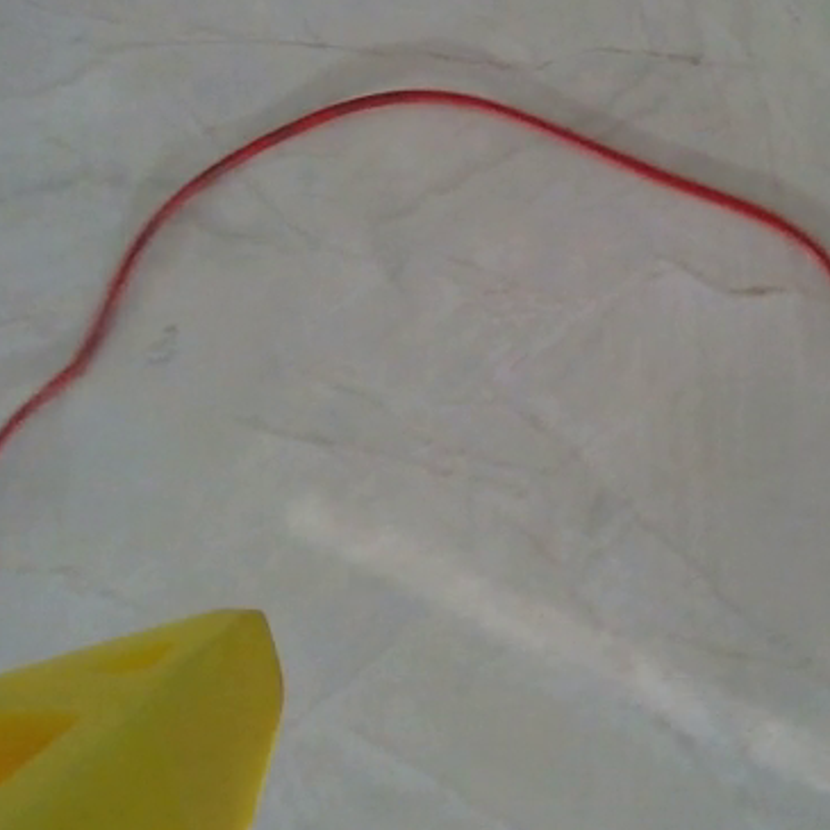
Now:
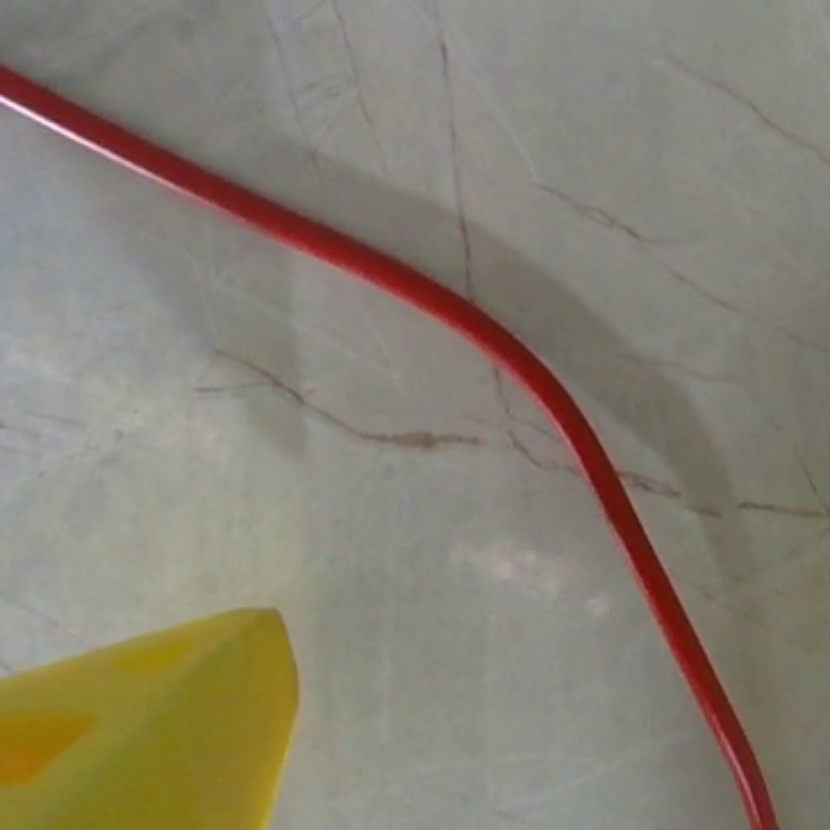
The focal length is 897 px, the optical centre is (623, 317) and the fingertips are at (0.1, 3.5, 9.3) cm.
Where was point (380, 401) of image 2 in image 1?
[735, 272]
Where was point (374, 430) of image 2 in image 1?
[733, 288]
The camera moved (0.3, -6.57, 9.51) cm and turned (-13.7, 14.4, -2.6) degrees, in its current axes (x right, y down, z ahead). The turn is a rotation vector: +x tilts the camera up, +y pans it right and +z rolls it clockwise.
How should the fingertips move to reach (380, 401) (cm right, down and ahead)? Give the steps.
In image 1: (735, 272)
Lens distortion: small
Without the rotation = (735, 272) rotated by (13.7, -14.4, 2.6) degrees = (514, 49)
Parallax in y = 49 - 401 = -352 px
Pixels from centre = 49 - 317 = -268 px
Depth = (focal length * move down - pixels from centre * move ahead) / parallax = (897 * (-6.57) - (-268) * 9.51) / (-352) = (-5893.29 - (-2548.68)) / (-352) = -3344.61 / (-352) = 9.5 cm
Right of the camera = (x - centre x) * depth / focal length = (380 - 623) * 9.5 / 897 = -2.6 cm
Down from the camera = (y - centre y) * depth / focal length = (401 - 317) * 9.5 / 897 = 0.9 cm
From the fingertips = (right, down, depth) - fingertips = (-2.6, 0.9, 9.5) - (0.1, 3.5, 9.3) = (-2.7, -2.6, 0.2) cm
Would closing now pinch that exact spot? no
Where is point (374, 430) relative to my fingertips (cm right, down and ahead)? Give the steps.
In image 1: (733, 288)
Lens distortion: small
Without the rotation = (733, 288) rotated by (13.7, -14.4, 2.6) degrees = (512, 66)
Parallax in y = 66 - 430 = -364 px
Pixels from centre = 66 - 317 = -251 px
Depth = (focal length * move down - pixels from centre * move ahead) / parallax = (897 * (-6.57) - (-251) * 9.51) / (-364) = (-5893.29 - (-2387.01)) / (-364) = -3506.28 / (-364) = 9.6 cm
Right of the camera = (x - centre x) * depth / focal length = (374 - 623) * 9.6 / 897 = -2.7 cm
Down from the camera = (y - centre y) * depth / focal length = (430 - 317) * 9.6 / 897 = 1.2 cm
From the fingertips = (right, down, depth) - fingertips = (-2.7, 1.2, 9.6) - (0.1, 3.5, 9.3) = (-2.8, -2.3, 0.3) cm
Would closing now pinch that exact spot? no
